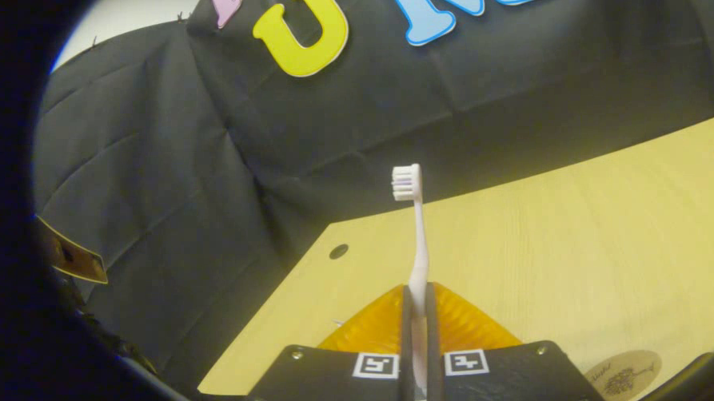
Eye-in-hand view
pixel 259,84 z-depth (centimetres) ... 70
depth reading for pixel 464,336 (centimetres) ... 8
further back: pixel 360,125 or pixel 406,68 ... pixel 360,125
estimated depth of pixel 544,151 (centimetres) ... 41
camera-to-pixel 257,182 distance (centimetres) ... 99
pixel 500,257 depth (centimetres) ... 32
